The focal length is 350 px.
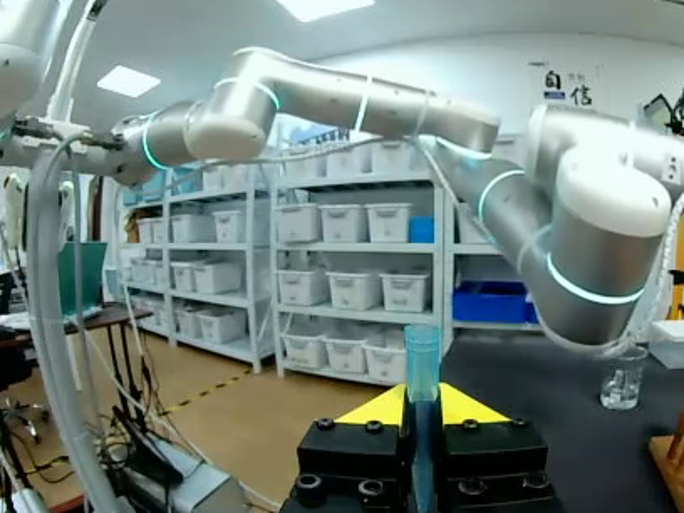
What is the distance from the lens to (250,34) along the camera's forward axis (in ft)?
8.208

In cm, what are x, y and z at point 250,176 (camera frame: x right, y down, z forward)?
(-68.9, -57.3, 251.2)

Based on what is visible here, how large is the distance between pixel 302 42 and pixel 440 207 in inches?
77.98

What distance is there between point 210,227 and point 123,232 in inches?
66.21

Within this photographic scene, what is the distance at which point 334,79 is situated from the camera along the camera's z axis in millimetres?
518

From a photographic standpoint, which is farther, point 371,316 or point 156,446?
point 371,316

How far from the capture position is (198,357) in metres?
2.824

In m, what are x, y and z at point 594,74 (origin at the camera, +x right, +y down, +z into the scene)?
(1.736, -1.366, 1.830)

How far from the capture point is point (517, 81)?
6.936 feet

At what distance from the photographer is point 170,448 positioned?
3.151 ft

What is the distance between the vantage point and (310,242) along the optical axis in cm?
229.7

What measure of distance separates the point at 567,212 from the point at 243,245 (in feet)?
8.190

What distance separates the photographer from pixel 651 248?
196 mm

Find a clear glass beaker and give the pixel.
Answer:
(621, 376)

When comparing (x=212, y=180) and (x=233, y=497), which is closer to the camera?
(x=233, y=497)

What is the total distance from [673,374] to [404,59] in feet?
9.176

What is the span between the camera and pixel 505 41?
6.992ft

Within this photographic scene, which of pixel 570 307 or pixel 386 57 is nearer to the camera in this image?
pixel 570 307
